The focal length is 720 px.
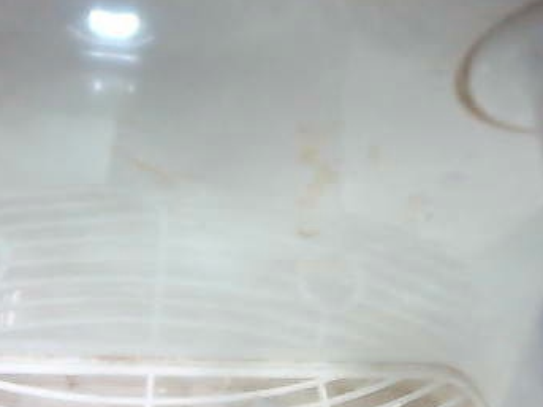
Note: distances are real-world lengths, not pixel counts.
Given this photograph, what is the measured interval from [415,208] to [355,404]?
12.1 cm

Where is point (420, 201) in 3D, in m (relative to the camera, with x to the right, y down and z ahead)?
(0.027, 0.000, 0.128)

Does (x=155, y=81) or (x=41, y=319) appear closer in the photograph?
(x=155, y=81)

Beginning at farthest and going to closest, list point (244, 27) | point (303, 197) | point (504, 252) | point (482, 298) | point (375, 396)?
point (375, 396), point (482, 298), point (504, 252), point (303, 197), point (244, 27)

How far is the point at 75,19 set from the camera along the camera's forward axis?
83mm

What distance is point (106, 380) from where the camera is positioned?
0.747 feet

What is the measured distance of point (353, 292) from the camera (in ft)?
0.570

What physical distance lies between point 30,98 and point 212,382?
0.493 ft

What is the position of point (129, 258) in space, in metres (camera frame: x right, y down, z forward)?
(-0.030, 0.012, 0.154)

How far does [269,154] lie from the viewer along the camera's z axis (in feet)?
0.369

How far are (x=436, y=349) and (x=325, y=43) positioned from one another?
15.2 centimetres

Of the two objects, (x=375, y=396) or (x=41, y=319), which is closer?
(x=41, y=319)

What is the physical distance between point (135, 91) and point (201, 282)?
0.077 meters

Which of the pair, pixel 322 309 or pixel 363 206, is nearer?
pixel 363 206

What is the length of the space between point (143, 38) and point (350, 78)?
0.027m

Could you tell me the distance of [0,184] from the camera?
122 millimetres

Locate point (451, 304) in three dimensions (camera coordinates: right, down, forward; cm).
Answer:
(4.6, 2.6, 18.2)

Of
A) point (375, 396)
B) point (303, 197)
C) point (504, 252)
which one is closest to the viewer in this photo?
point (303, 197)

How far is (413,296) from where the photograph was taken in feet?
0.579

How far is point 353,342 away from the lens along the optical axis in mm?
214

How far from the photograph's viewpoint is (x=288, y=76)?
94mm

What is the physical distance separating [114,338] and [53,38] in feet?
0.441

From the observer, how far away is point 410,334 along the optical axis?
20.7cm
